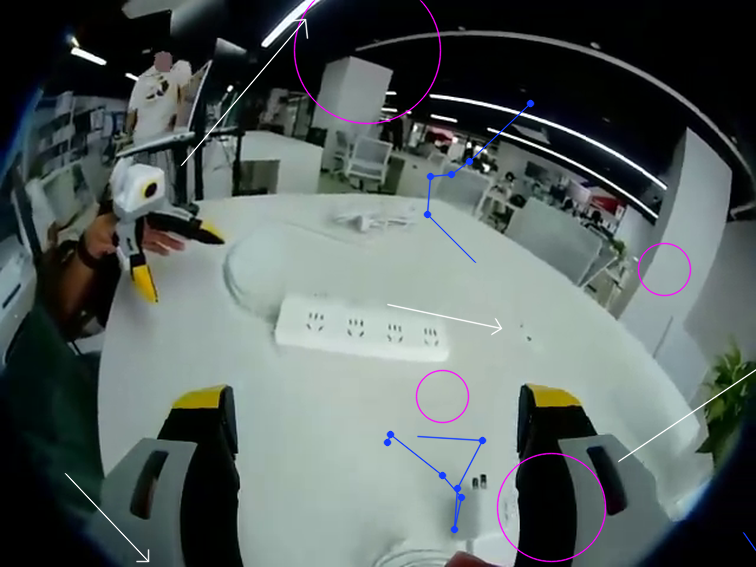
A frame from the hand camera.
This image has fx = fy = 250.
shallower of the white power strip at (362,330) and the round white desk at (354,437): round white desk
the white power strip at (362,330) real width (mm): 56
